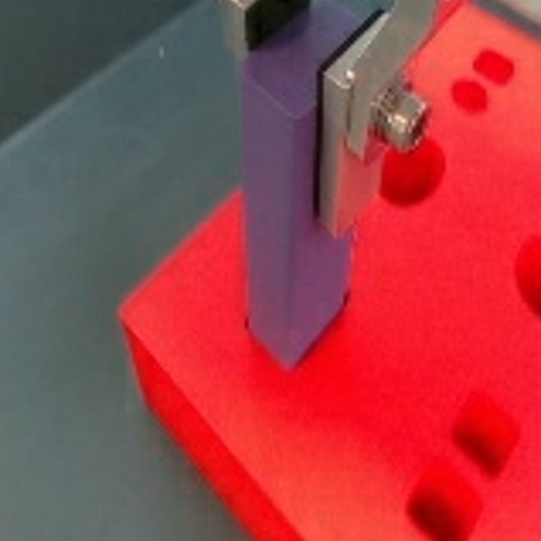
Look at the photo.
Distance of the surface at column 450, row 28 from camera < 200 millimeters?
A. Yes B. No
B.
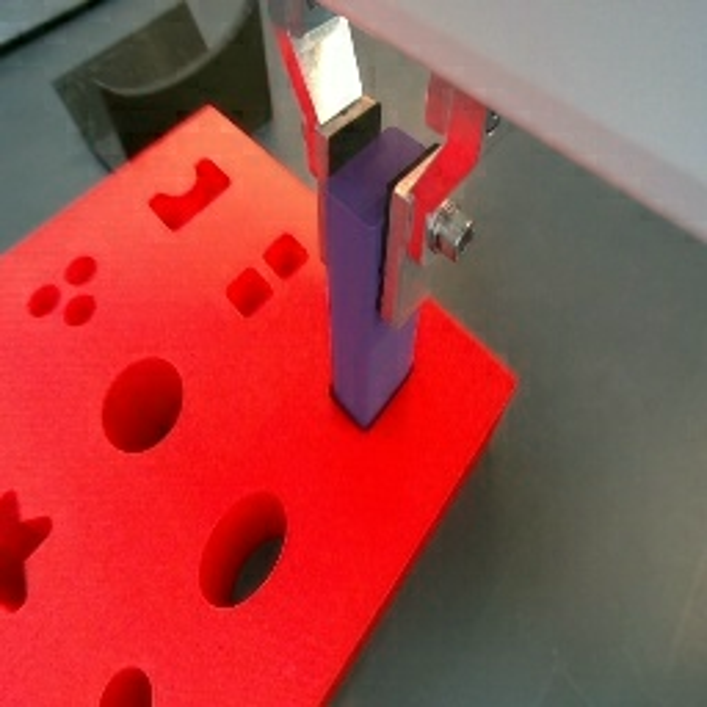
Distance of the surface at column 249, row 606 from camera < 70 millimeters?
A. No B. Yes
A.
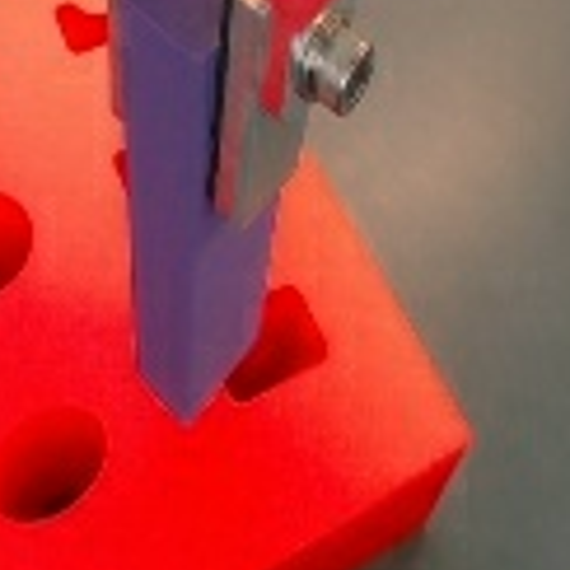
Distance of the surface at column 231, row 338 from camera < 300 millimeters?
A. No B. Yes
B.
